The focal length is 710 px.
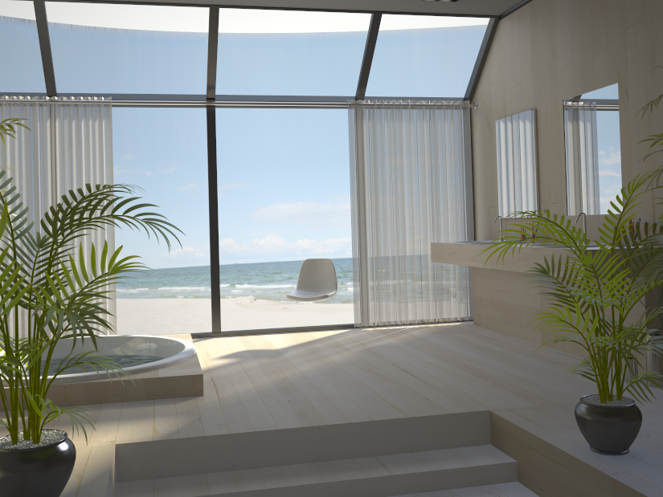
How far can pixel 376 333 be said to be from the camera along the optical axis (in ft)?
20.6

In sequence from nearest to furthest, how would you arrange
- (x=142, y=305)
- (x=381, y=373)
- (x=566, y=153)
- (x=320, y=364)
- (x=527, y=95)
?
(x=381, y=373), (x=320, y=364), (x=566, y=153), (x=527, y=95), (x=142, y=305)

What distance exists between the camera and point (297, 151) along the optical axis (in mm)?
16668

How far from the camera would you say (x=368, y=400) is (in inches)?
155

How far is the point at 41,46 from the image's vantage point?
5566 millimetres

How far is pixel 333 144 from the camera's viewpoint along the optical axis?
54.8ft

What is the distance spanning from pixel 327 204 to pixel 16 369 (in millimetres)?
14442

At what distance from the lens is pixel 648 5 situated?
14.3ft

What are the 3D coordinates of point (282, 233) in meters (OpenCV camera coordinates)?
(-1.15, -0.36, 16.69)

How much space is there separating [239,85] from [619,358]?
1472 cm

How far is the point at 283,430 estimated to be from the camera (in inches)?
135

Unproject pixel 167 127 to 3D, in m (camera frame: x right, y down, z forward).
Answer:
(-3.77, -2.79, 16.13)

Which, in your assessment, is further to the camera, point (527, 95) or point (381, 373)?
point (527, 95)

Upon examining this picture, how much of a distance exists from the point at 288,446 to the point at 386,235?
3357 millimetres

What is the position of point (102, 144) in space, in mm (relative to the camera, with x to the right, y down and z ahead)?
(-1930, -880, 5912)

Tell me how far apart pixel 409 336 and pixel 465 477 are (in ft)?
8.95

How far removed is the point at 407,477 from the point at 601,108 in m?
2.95

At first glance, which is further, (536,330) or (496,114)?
(496,114)

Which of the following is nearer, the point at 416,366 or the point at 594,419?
the point at 594,419

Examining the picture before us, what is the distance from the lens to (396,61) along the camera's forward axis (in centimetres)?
1663

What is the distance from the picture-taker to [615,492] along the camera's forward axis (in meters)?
2.70

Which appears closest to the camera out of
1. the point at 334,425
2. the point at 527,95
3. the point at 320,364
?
the point at 334,425

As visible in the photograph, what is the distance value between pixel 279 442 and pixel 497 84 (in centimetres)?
410
